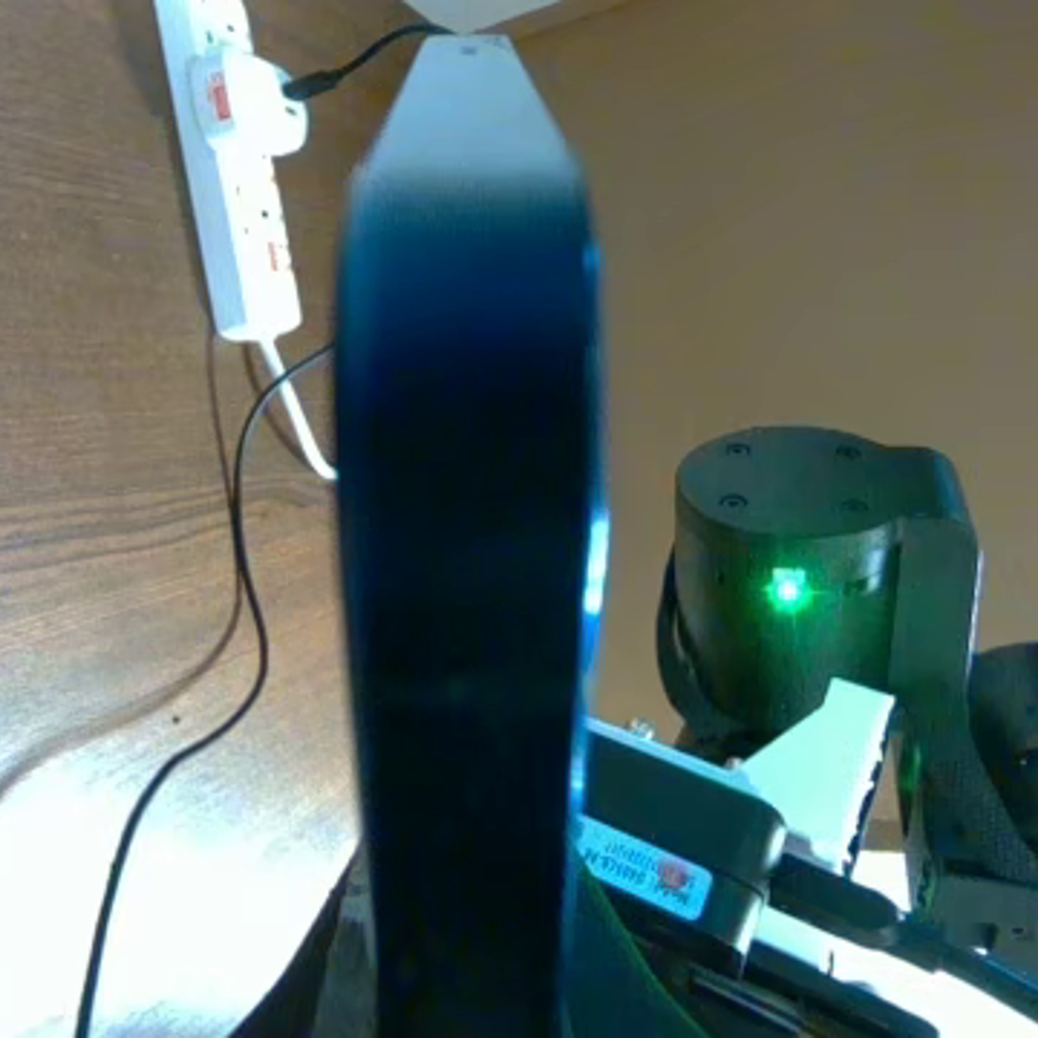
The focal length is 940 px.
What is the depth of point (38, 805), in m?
0.40
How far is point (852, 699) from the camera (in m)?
0.18
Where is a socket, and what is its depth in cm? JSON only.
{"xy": [232, 185], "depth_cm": 52.8}
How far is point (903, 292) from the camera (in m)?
0.79
